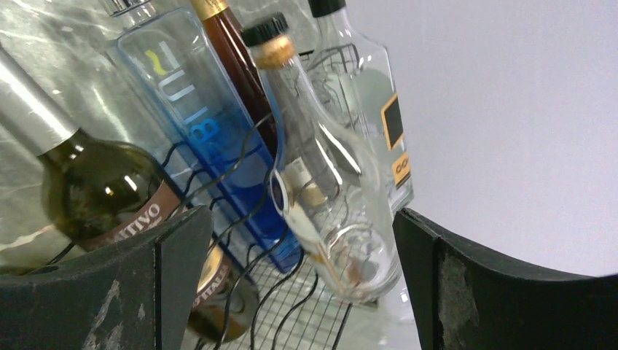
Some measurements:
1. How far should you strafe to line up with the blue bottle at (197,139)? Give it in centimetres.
10.4 centimetres left, more or less.
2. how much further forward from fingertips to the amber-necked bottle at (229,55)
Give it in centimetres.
That'd be 20.4 centimetres.
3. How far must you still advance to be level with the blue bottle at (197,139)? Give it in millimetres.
Looks like 131 millimetres.
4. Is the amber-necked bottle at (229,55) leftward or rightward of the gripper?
Left.
